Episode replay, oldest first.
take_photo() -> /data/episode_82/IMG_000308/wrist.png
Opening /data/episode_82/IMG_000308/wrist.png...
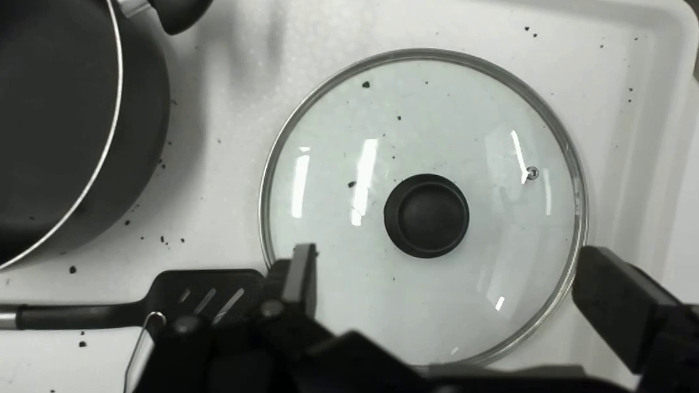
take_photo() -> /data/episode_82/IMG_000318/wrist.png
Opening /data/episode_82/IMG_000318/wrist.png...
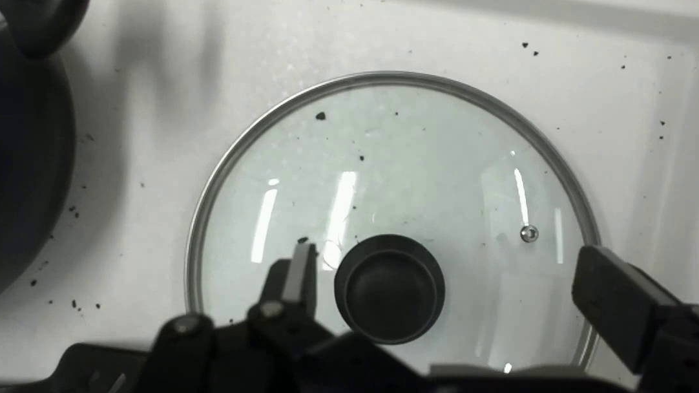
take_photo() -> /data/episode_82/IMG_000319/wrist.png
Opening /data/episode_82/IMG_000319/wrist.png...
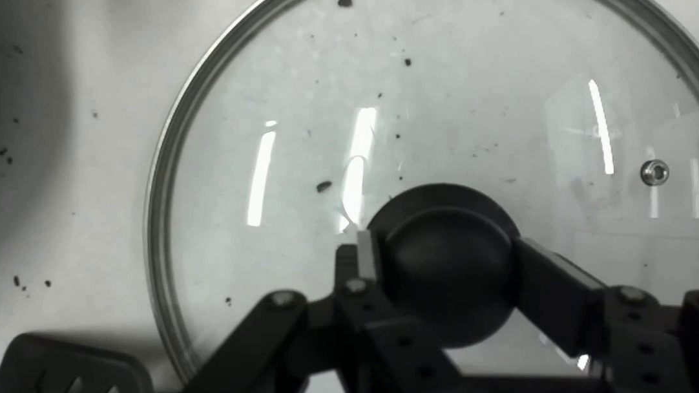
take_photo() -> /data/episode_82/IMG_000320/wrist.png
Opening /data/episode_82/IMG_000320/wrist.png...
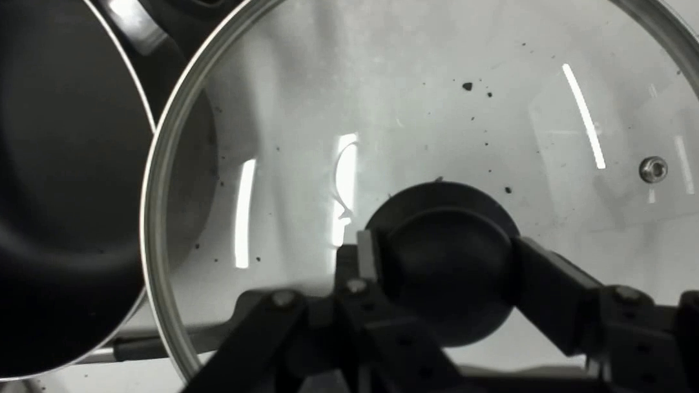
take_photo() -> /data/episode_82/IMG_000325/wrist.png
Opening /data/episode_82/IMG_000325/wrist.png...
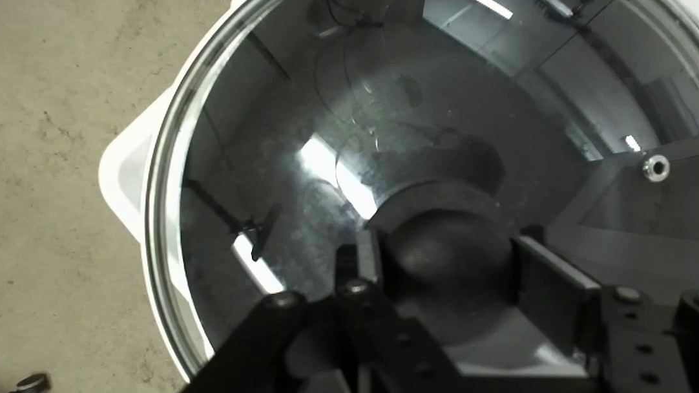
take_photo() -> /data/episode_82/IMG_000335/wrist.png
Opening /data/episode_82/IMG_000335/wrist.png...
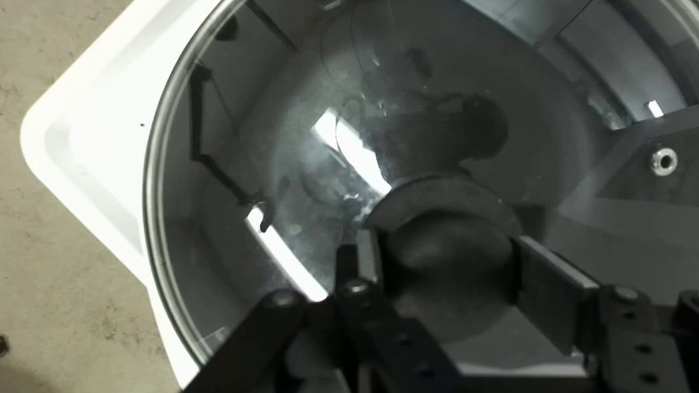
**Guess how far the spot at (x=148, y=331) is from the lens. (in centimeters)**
Around 136.3 cm

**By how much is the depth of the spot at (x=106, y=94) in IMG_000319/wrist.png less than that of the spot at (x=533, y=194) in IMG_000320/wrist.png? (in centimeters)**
9.7 cm

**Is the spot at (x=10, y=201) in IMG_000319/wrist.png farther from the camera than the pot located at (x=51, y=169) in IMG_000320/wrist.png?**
No

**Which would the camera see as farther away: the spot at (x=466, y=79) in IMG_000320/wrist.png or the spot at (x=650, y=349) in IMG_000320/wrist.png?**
The spot at (x=466, y=79) in IMG_000320/wrist.png

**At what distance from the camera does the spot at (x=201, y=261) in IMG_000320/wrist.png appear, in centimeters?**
Around 36.5 cm

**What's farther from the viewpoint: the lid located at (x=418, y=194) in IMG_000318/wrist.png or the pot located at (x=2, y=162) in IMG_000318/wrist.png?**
The lid

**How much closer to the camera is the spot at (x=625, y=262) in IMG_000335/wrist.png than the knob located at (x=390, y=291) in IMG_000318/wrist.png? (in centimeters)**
6.4 cm

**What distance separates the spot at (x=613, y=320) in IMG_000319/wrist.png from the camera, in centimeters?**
Around 10.9 cm

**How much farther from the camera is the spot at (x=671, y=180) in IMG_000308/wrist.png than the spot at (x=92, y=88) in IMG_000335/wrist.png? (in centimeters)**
7.1 cm

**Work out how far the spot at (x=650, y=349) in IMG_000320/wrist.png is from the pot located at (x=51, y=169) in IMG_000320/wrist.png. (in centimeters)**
Around 38.8 cm

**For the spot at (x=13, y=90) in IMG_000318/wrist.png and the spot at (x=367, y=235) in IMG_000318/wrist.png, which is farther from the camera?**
The spot at (x=367, y=235) in IMG_000318/wrist.png

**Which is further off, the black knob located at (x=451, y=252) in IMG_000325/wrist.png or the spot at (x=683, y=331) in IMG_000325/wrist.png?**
The black knob located at (x=451, y=252) in IMG_000325/wrist.png

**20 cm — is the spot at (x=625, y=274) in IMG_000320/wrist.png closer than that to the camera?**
No

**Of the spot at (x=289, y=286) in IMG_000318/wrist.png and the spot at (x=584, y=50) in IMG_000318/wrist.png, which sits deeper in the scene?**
The spot at (x=584, y=50) in IMG_000318/wrist.png

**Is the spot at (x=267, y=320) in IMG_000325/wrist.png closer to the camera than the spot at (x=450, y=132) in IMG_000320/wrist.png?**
Yes

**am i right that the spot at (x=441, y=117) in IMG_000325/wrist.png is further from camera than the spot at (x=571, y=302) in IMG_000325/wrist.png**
Yes

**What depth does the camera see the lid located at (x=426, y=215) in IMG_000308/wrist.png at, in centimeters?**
Around 35.2 cm

